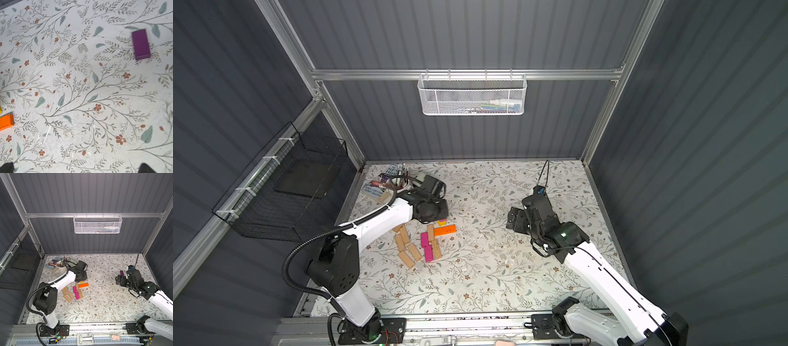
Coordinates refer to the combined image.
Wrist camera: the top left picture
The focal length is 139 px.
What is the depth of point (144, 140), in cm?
26.5
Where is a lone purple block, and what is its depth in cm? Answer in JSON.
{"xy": [141, 44], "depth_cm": 29.9}
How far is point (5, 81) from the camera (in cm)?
42.4
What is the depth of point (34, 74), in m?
0.394
